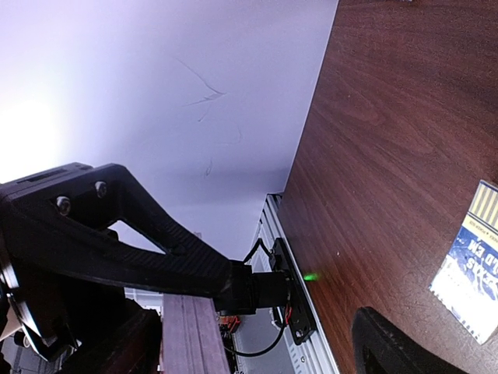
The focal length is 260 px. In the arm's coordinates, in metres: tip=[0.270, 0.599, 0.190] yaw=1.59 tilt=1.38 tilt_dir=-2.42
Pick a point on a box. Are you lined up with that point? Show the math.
Box: at (471, 266)
Spot straight below the gripper: (466, 287)
Gap right in the image ~ 0.006 m
Gap up in the image ~ 0.014 m
Image right, in the arm's axes = (cos(yaw), sin(yaw)) = (cos(1.59), sin(1.59)) = (-0.019, 1.000)
Image up, in the arm's axes = (-sin(yaw), cos(yaw)) = (-1.000, -0.019)
Move = gap right * image right + gap up * image up = 0.006 * (-0.019, 1.000) + 0.014 * (-1.000, -0.019) = (-0.014, 0.006) m
New position = tip + move = (0.270, 0.599) + (-0.014, 0.006) = (0.256, 0.605) m
Length of the move = sqrt((-0.014)**2 + 0.006**2) = 0.015 m
Lined up (within 0.02 m)? 0.015 < 0.02, so yes
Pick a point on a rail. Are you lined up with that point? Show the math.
Rail: at (318, 361)
Spot straight below the gripper: (466, 287)
Gap right in the image ~ -0.257 m
Gap up in the image ~ -0.090 m
Image right, in the arm's axes = (cos(yaw), sin(yaw)) = (cos(1.59), sin(1.59)) = (-0.019, 1.000)
Image up, in the arm's axes = (-sin(yaw), cos(yaw)) = (-1.000, -0.019)
Move = gap right * image right + gap up * image up = -0.257 * (-0.019, 1.000) + (-0.090) * (-1.000, -0.019) = (0.095, -0.255) m
New position = tip + move = (0.270, 0.599) + (0.095, -0.255) = (0.365, 0.344) m
Length of the move = sqrt(0.095**2 + (-0.255)**2) = 0.272 m
Lined up (within 0.02 m)? 0.272 >= 0.02, so no
